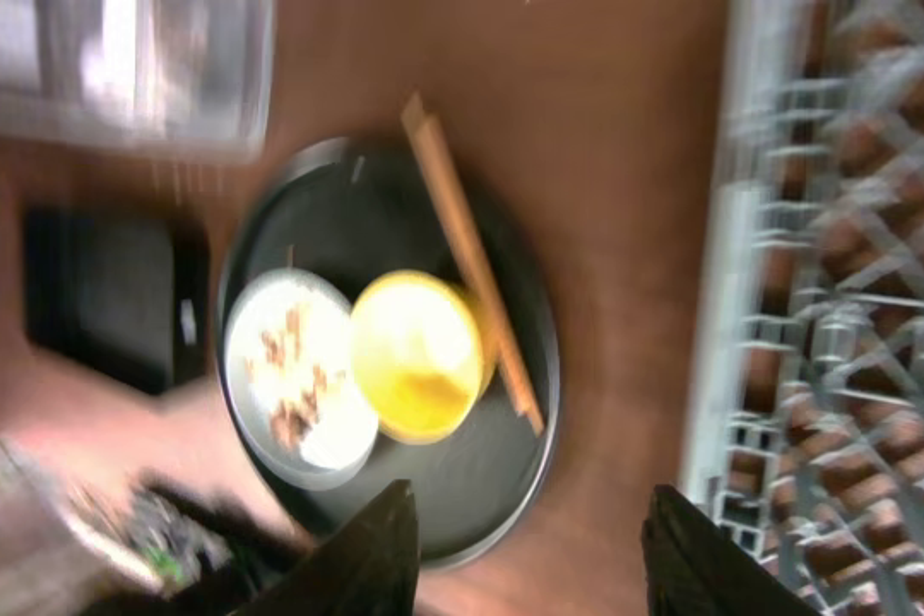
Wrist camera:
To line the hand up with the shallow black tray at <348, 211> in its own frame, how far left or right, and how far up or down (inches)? left by 6.1 inches; down by 2.0 inches
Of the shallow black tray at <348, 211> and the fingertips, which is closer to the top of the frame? the shallow black tray at <348, 211>
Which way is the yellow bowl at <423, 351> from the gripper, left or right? left
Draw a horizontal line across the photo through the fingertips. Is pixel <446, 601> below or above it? below
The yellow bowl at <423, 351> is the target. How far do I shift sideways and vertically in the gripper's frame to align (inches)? left by 3.4 inches; down by 5.9 inches
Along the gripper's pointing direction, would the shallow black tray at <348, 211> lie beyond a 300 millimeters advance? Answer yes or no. yes
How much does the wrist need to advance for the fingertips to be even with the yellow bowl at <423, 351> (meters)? 0.325 meters
